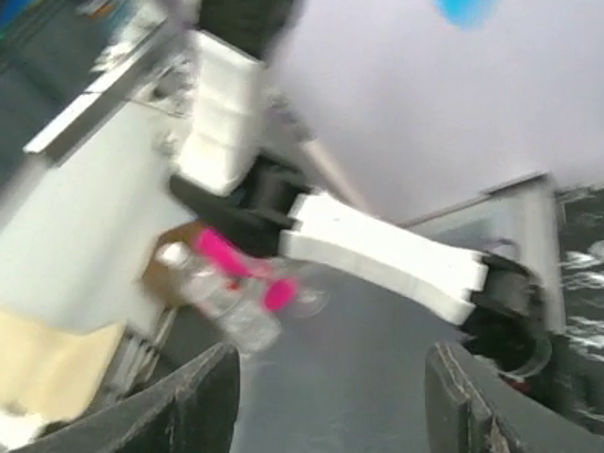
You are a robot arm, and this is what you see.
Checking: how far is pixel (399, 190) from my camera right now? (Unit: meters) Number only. 0.941
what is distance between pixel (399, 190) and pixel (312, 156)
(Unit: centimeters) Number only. 14.9
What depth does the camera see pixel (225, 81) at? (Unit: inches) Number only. 18.4
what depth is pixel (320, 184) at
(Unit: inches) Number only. 35.3
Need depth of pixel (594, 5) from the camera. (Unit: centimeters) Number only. 67.4
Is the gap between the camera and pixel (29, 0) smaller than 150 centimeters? No.
